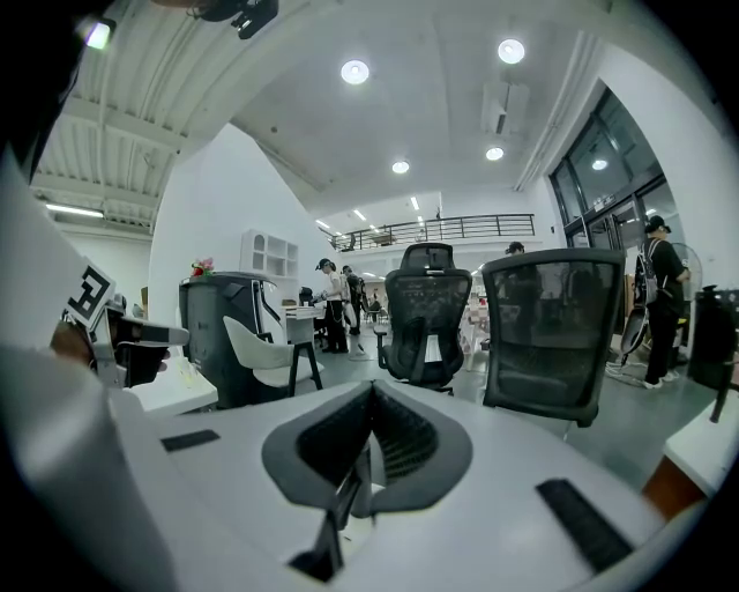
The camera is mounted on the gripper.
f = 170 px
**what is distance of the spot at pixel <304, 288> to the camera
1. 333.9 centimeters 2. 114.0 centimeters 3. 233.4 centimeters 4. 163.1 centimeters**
1.

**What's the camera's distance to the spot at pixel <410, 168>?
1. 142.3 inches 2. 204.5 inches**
2.

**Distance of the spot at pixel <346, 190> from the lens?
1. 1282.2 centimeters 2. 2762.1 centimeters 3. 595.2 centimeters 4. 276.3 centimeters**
3.

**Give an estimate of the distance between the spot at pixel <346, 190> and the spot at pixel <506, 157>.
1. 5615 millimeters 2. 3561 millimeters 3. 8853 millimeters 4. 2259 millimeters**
1.

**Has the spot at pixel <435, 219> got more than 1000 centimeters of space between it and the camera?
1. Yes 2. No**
2.

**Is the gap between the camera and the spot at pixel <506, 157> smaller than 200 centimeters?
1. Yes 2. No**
2.

